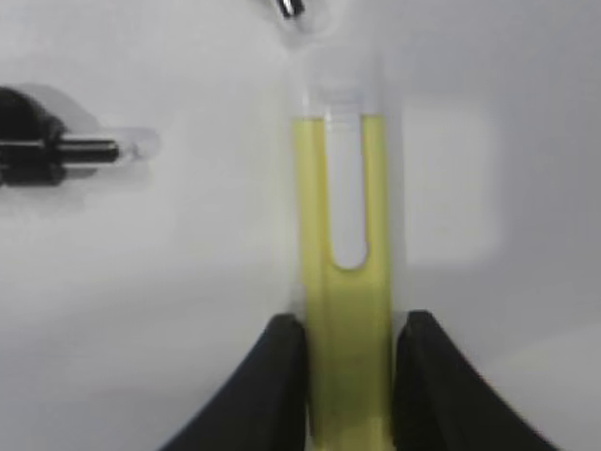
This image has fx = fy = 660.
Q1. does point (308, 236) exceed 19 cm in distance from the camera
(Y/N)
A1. N

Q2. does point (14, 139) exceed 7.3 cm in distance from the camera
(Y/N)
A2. Y

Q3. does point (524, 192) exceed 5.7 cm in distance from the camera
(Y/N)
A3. Y

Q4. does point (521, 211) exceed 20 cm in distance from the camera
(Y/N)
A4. N

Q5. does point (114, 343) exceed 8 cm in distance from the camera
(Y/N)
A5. Y

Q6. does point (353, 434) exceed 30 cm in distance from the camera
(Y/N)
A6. N

